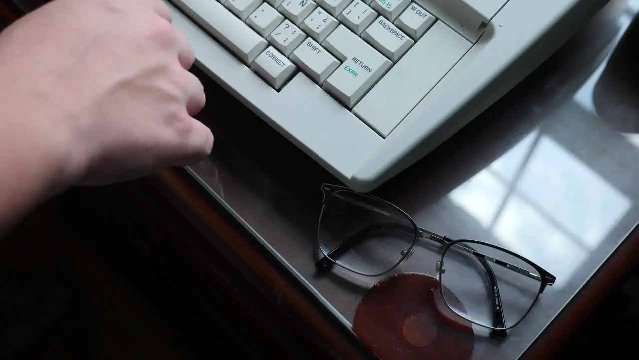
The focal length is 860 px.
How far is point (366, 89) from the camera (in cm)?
45.5
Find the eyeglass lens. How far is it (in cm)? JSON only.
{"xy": [363, 233], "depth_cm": 48.1}
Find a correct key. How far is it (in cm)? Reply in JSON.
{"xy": [273, 67], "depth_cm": 46.5}
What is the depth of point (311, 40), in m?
0.467
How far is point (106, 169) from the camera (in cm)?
41.0
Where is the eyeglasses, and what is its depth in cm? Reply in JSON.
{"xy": [457, 269], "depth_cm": 46.8}
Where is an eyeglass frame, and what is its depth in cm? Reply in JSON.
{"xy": [440, 264], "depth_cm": 46.7}
